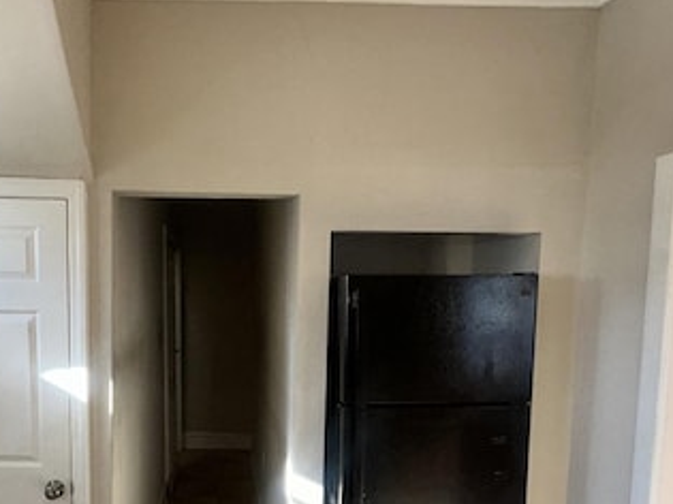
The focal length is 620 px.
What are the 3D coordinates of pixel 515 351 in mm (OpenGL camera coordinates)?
(649, -386, -2394)

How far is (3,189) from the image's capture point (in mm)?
2233

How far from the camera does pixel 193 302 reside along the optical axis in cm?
604

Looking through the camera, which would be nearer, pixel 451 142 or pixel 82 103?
pixel 82 103

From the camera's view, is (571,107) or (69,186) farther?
(571,107)

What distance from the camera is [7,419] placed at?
2.19 metres

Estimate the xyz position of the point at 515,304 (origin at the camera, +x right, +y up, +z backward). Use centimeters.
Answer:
(64, -21, -240)

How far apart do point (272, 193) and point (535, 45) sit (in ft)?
3.78

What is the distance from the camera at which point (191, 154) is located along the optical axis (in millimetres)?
2395

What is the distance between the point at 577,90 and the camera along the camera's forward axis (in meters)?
2.69

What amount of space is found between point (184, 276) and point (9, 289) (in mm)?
3776

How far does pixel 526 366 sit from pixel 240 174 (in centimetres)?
130

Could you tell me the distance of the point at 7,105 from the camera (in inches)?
79.7

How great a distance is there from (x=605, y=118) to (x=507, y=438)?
4.12 feet

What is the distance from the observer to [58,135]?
2.14m

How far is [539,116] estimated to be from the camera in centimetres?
266

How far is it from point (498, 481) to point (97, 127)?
2.05 m

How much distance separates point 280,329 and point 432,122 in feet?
3.63

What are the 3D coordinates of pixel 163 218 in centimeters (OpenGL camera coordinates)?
(-123, 22, -429)

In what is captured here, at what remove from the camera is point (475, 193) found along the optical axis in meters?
2.60
